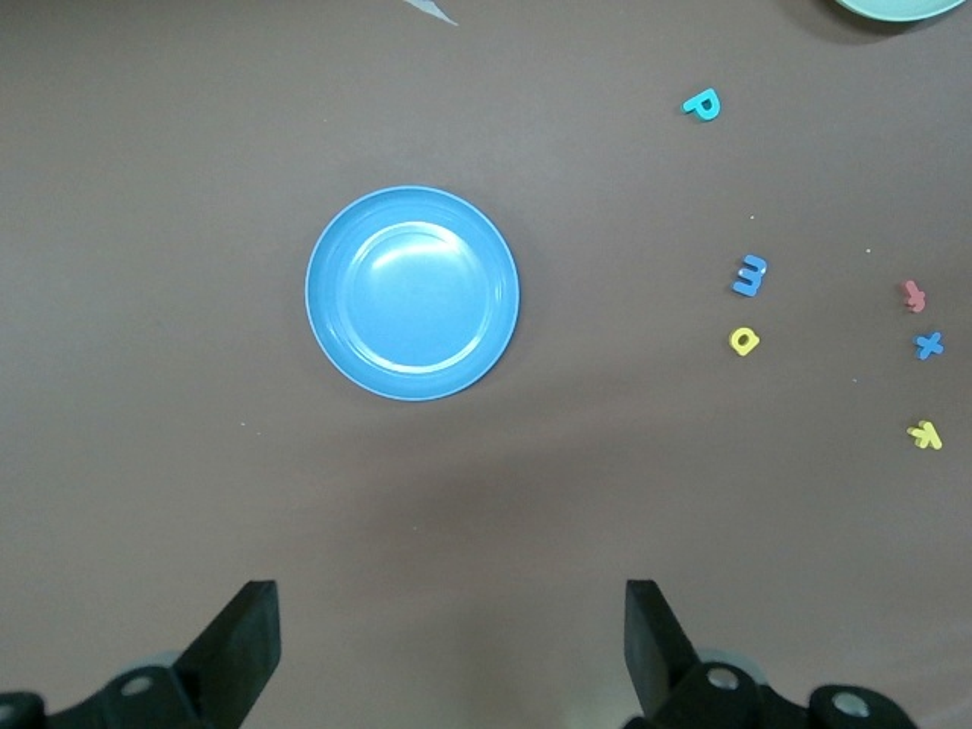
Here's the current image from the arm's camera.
How far off is the blue plate at column 413, row 284 from whoever took this picture in inches? No need to be exact. Leave out the unit.
22

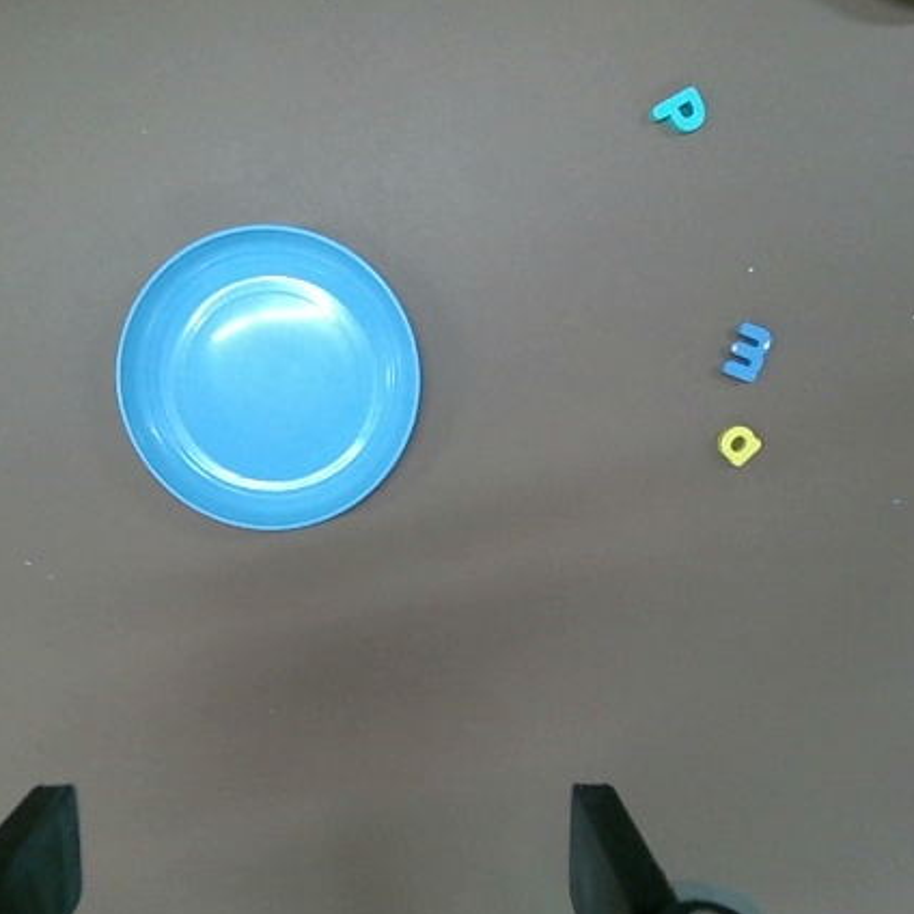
How far off is the blue plate at column 270, row 369 from whoever took this picture in inches? No need to be exact. Leave out the unit.
22

